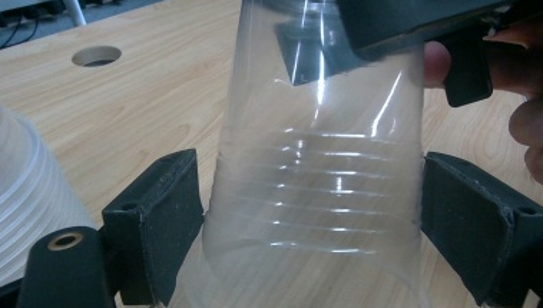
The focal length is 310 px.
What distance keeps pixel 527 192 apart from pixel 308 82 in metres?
0.230

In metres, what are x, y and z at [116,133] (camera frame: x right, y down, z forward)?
(-0.127, -0.016, 0.258)

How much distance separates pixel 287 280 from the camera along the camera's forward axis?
174 millimetres

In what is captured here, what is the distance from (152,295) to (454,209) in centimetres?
7.9

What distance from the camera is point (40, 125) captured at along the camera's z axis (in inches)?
10.34

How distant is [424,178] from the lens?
0.094 m

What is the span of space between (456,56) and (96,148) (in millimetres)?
248

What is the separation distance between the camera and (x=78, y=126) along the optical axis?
0.264m

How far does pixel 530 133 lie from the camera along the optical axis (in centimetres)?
12.0

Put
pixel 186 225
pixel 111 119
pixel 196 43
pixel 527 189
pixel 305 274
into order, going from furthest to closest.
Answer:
pixel 196 43, pixel 111 119, pixel 527 189, pixel 305 274, pixel 186 225

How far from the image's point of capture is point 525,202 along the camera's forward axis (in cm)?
6.8

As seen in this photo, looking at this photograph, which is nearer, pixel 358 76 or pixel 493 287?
pixel 493 287

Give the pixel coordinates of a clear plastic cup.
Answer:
[321,196]

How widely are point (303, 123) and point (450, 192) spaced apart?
0.147ft

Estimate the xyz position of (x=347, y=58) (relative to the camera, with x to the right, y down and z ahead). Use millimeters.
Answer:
(24, -31, 99)

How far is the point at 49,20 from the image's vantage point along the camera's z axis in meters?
1.793

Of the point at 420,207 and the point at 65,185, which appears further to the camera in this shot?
the point at 65,185

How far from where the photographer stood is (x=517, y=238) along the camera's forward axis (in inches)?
2.52
